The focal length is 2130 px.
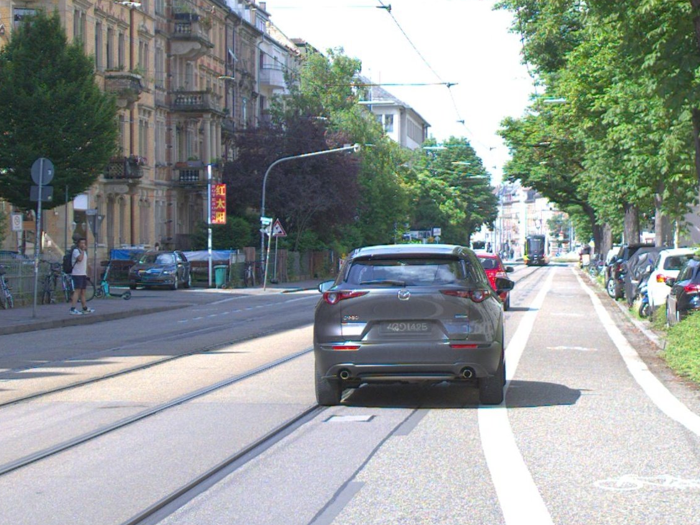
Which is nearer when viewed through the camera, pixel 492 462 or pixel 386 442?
pixel 492 462

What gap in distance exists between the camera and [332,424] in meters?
18.4

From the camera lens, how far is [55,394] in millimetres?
21878

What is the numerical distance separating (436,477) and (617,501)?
5.35ft

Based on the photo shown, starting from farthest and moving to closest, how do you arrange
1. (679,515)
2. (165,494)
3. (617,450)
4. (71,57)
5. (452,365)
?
(71,57) → (452,365) → (617,450) → (165,494) → (679,515)

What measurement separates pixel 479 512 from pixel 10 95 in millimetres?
57450

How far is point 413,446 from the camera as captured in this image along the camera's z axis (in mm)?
16269

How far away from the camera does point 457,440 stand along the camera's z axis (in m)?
16.8

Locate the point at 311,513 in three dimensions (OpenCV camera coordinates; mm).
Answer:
(-217, 1417, 12080)

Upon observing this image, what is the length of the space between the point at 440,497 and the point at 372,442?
364 cm

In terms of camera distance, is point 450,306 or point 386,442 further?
point 450,306

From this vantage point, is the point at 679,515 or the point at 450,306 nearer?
the point at 679,515

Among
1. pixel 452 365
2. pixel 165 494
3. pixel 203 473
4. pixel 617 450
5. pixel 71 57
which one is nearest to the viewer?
pixel 165 494

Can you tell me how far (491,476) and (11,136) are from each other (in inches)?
2131

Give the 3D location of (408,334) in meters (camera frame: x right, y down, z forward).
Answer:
(0.53, 0.65, 19.32)

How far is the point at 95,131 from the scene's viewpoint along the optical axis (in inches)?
2632

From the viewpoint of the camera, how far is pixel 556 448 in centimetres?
1597

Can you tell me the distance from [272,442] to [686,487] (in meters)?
4.30

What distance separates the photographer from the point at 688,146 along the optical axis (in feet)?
165

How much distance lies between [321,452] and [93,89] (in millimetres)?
52541

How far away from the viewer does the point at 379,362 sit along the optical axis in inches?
754

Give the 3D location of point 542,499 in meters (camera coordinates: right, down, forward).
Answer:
(1.15, 1.41, 12.76)

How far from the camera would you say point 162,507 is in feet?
40.8
